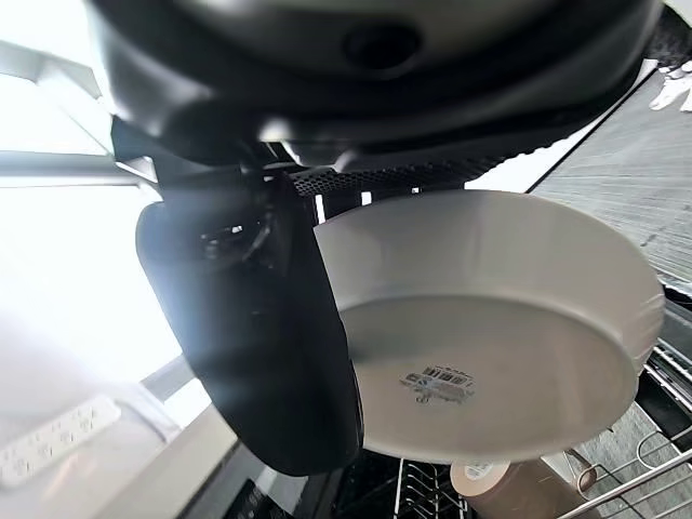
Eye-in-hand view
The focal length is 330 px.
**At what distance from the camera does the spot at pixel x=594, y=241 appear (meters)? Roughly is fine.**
Depth: 0.10 m.

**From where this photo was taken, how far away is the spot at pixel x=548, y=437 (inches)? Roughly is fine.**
About 6 in from the camera.

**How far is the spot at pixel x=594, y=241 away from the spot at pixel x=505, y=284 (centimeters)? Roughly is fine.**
I'd say 3 cm.

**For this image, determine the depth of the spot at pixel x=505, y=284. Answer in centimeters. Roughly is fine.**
Somewhere near 9 cm.

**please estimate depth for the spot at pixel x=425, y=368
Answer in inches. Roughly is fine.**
5 in or so.

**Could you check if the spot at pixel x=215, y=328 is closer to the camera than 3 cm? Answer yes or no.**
No

